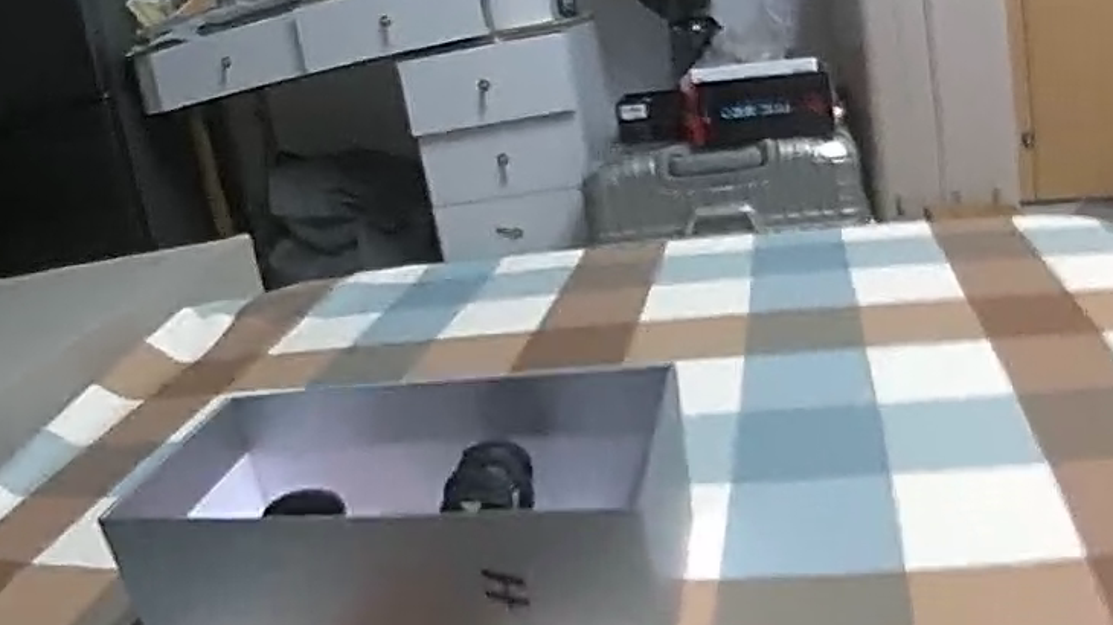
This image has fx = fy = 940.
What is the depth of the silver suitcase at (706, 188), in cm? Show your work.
True size: about 46.3 cm
Edge pixels: (585, 199), (862, 175)
Size in pixels = sqrt((862 - 585)^2 + (199 - 175)^2) = 278 px
Distance = focal length * true size / size in pixels = 940 * 46.3 / 278 = 156.6 cm
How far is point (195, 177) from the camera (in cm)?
215.4
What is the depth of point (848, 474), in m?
0.353
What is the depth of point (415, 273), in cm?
73.4
